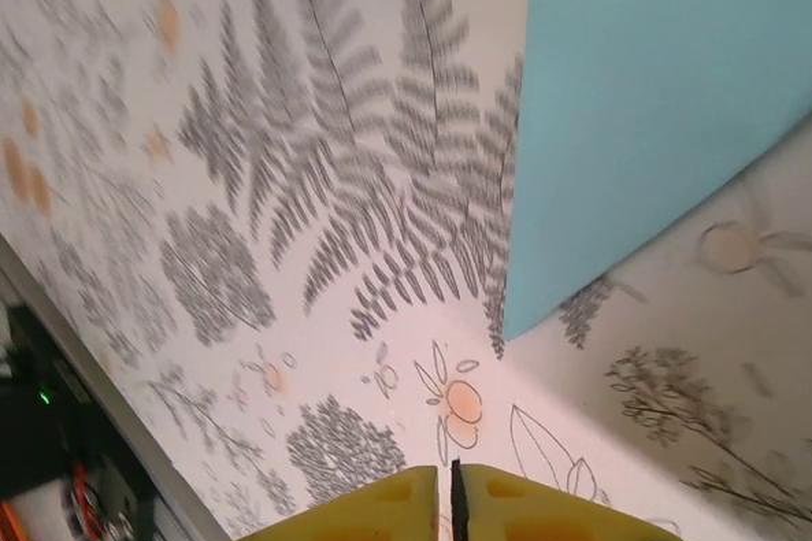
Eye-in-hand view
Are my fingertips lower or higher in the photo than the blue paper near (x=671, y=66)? lower
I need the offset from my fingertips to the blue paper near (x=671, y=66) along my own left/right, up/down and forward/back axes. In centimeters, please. right by 3 / up by 7 / forward by 2
